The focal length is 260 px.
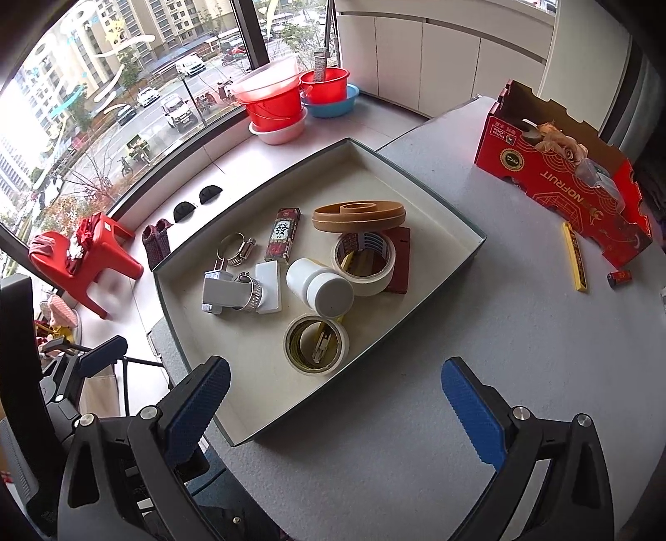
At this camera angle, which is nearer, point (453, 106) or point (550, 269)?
point (550, 269)

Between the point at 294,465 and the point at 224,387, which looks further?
the point at 294,465

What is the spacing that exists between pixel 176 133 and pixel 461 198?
1.51 metres

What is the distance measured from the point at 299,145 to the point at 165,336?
122.9cm

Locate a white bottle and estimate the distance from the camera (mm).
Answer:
[320,285], 173 mm

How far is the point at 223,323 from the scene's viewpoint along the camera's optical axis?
0.24 meters

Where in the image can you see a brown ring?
[359,217]

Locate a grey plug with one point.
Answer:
(222, 293)

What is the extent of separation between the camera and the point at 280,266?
0.824 ft

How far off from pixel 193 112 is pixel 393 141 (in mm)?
1367

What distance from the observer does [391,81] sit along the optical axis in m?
1.06

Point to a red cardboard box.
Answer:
(561, 175)

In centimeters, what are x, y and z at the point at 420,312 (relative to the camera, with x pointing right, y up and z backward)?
(7.7, -2.5, -22.5)

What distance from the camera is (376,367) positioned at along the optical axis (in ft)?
0.69

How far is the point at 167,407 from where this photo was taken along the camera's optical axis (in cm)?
6.5

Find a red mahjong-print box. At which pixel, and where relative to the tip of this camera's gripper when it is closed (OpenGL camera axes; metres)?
(284,234), offset (-0.054, 0.087, -0.125)

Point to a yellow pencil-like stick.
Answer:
[574, 261]

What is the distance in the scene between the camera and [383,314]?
223 mm

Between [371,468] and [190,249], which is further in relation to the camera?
[190,249]

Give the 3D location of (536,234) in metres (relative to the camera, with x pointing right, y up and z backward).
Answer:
(0.248, 0.062, -0.243)

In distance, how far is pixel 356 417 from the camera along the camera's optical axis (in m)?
0.19

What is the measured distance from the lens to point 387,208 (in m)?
0.21

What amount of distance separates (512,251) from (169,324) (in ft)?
1.21
